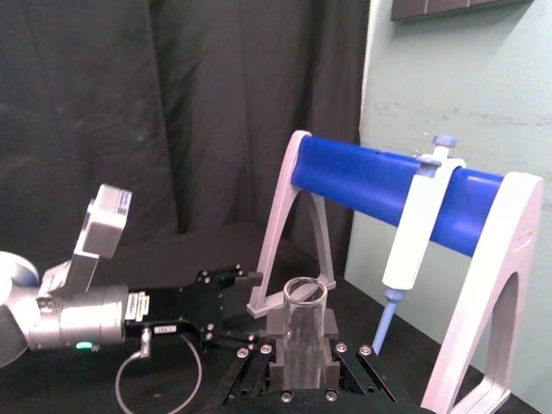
[request] Camera distance of the point at (512, 66)?
[reply] 23.6 inches
[request] The point at (80, 61) from the point at (99, 326), distance?
[reply] 19.4 inches
[request] Give me the range from the camera to the point at (80, 61).
[reply] 23.3 inches
[request] Camera distance of the point at (171, 264)?
[reply] 26.6 inches
[request] How far away does the point at (348, 351) sit from the point where this was shot?
[reply] 5.5 inches
